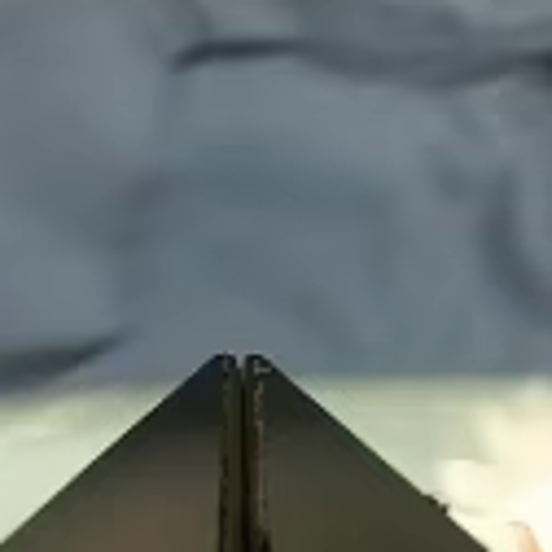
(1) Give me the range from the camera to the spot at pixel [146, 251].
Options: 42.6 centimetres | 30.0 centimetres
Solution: 30.0 centimetres
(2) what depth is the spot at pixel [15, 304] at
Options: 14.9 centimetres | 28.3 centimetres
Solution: 28.3 centimetres
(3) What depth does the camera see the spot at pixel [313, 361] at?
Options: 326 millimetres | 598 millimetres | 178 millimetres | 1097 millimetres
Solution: 326 millimetres
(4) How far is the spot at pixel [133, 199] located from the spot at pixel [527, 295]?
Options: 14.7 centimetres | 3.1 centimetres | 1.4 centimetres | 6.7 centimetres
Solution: 14.7 centimetres
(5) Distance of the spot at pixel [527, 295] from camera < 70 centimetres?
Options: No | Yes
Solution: Yes
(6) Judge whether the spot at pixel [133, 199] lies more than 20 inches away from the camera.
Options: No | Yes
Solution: No
